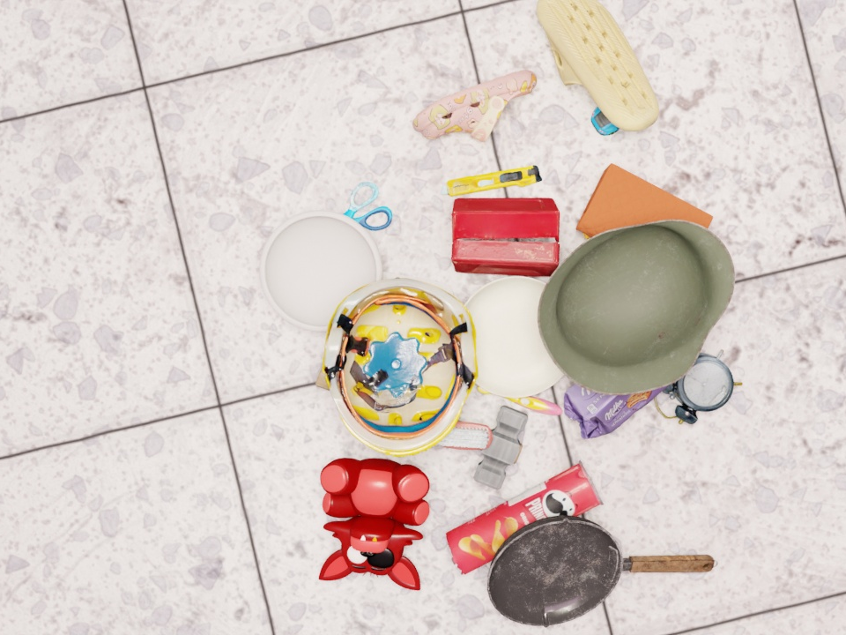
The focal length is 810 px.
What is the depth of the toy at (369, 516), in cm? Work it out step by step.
Edges: (375, 458), (375, 574)
Actual span ≈ 17.0 cm
Span in pixels = 574 - 458 = 116 px
Distance from the camera = focal length * actual span / span in pixels = 810 * 17.0 / 116 = 118.7 cm
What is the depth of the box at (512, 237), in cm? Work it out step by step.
Edges: (452, 237), (558, 237)
Actual span ≈ 15.4 cm
Span in pixels = 558 - 452 = 106 px
Distance from the camera = focal length * actual span / span in pixels = 810 * 15.4 / 106 = 117.7 cm
